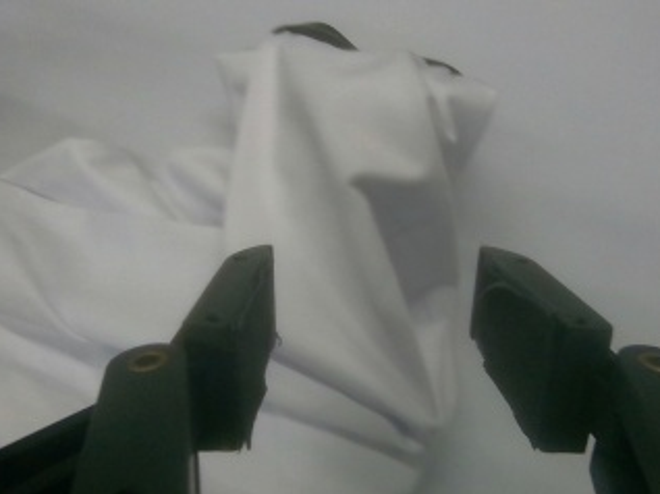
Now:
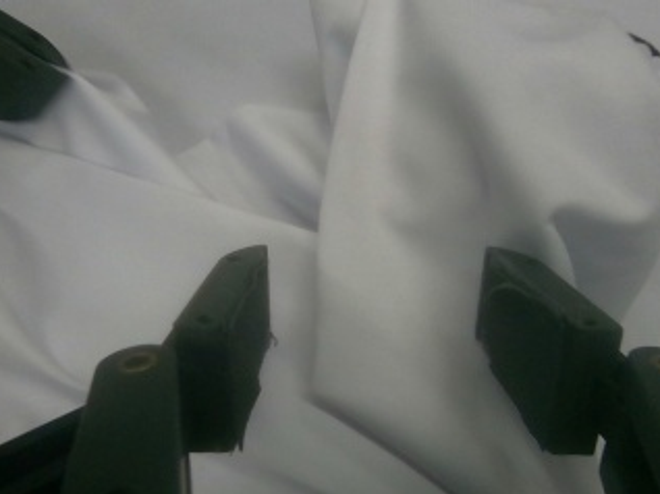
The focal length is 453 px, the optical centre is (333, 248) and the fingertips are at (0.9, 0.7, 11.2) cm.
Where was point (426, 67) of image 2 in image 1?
[292, 106]
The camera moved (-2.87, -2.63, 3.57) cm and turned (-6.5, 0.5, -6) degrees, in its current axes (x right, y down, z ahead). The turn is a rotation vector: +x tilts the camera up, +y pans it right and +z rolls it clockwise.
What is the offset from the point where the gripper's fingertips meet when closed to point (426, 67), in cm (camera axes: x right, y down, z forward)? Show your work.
Match in image 1: (292, 106)
Lens distortion: small
Corrected for the turn = (292, 106) rotated by (6.5, -0.5, 6) degrees = (305, 43)
Disparity in x = 305 - 426 = -121 px
Pixels from centre = 305 - 333 = -28 px
Depth = (focal length · move right - pixels from centre · move ahead) / disparity = (453 · (-2.87) - (-28) · 3.57) / (-121) = (-1300.11 - (-99.96)) / (-121) = -1200.15 / (-121) = 9.9 cm
Right of the camera = (x - centre x) · depth / focal length = (426 - 333) · 9.9 / 453 = 2.0 cm
Down from the camera = (y - centre y) · depth / focal length = (67 - 248) · 9.9 / 453 = -4.0 cm
Offset = (right, down, depth) - fingertips = (2.0, -4.0, 9.9) - (0.9, 0.7, 11.2) = (1.1, -4.7, -1.3) cm
Between the fingers? no
